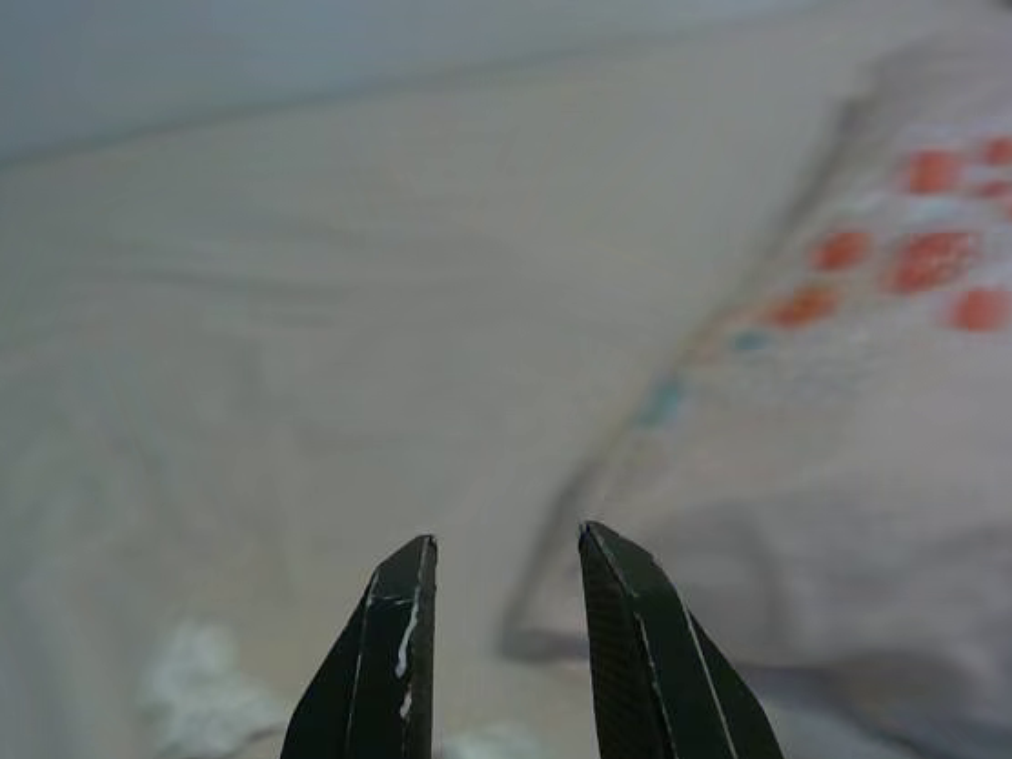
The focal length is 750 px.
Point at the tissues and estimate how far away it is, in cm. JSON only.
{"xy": [199, 692], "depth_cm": 35.5}
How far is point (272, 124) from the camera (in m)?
0.833
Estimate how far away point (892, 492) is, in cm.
28.7
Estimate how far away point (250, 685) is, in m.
0.360
